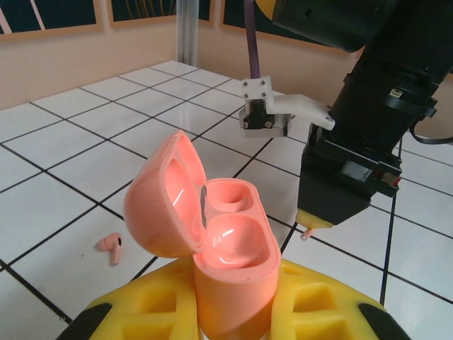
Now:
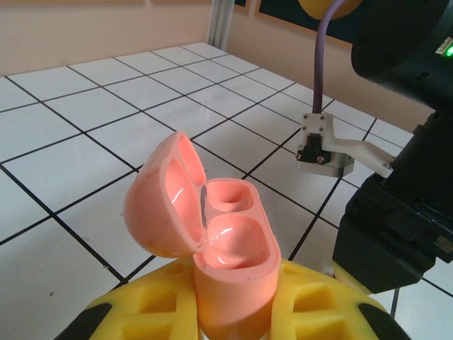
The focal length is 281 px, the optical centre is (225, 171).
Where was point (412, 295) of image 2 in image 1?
[399, 302]
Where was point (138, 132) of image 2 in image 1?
[102, 162]
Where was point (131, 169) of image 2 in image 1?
[94, 204]
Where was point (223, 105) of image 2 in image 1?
[193, 123]
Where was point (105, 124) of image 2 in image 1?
[67, 159]
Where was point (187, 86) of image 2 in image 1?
[155, 107]
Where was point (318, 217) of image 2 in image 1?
[295, 229]
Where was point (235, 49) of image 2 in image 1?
[206, 63]
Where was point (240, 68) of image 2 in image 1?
[210, 81]
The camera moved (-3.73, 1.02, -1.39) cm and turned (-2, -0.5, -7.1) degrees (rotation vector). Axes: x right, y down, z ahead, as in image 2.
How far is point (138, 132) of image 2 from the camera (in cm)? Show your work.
Match in image 1: (102, 162)
Lens distortion: small
Corrected for the turn = (102, 162) rotated by (2, 0.5, 7.1) degrees = (107, 137)
Parallax in x = 107 − 138 = -31 px
Pixels from centre = 107 − 225 = -118 px
Depth = (focal length × move right − pixels from centre × move ahead) / parallax = (281 × (-3.73) − (-118) × (-1.39)) / (-31) = (-1048.13 − 164.02) / (-31) = -1212.15 / (-31) = 39.1 cm
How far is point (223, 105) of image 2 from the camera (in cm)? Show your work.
Match in image 1: (193, 123)
Lens distortion: small
Corrected for the turn = (193, 123) rotated by (2, 0.5, 7.1) degrees = (202, 109)
Parallax in x = 202 − 223 = -21 px
Pixels from centre = 202 − 225 = -23 px
Depth = (focal length × move right − pixels from centre × move ahead) / parallax = (281 × (-3.73) − (-23) × (-1.39)) / (-21) = (-1048.13 − 31.97) / (-21) = -1080.1 / (-21) = 51.4 cm
